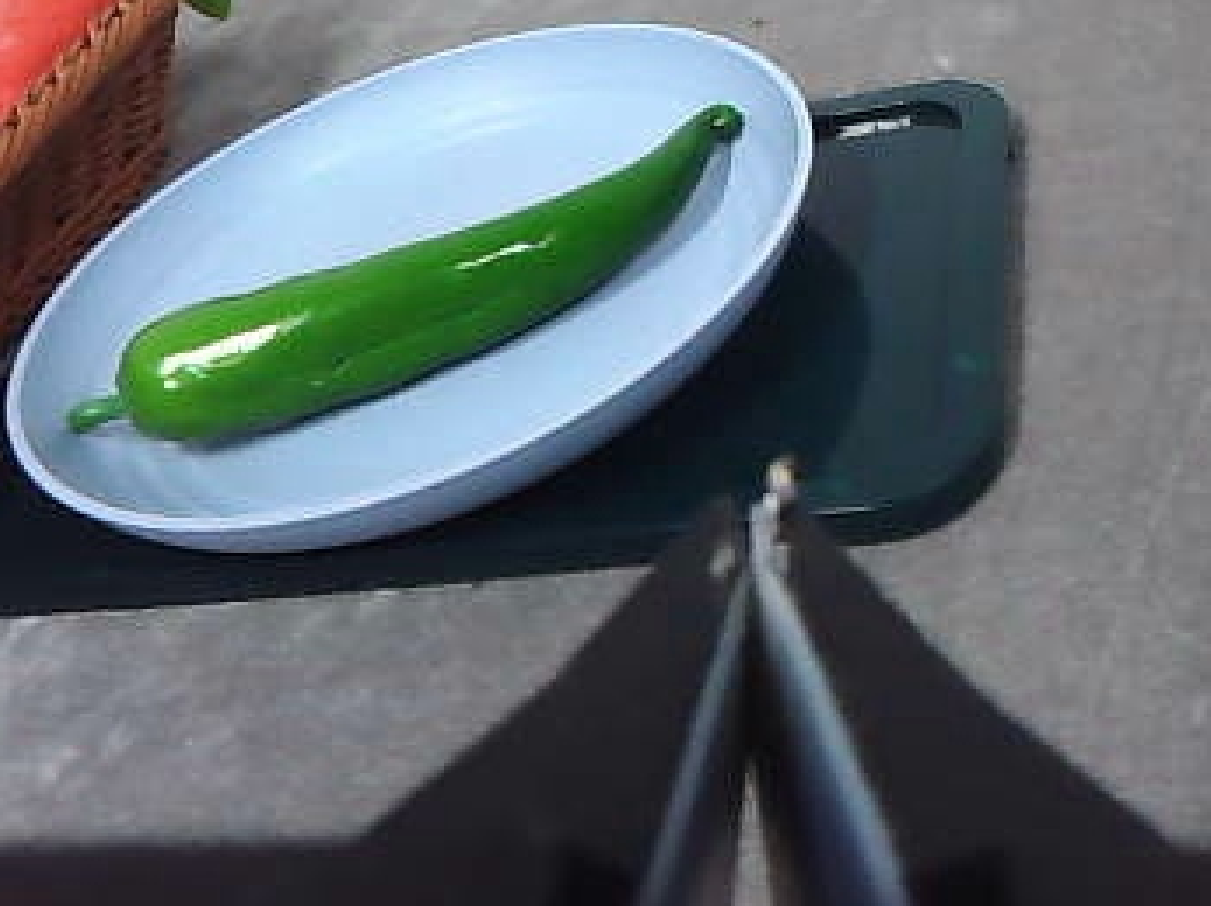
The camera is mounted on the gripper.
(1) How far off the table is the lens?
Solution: 21.0 centimetres
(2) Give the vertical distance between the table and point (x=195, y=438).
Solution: 1.7 centimetres
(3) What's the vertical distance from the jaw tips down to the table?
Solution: 12.0 centimetres
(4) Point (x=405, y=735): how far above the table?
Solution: 0.0 centimetres
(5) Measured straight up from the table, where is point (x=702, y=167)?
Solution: 1.8 centimetres
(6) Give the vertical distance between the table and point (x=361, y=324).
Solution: 2.9 centimetres
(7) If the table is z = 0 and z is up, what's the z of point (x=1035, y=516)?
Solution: 0.0 centimetres
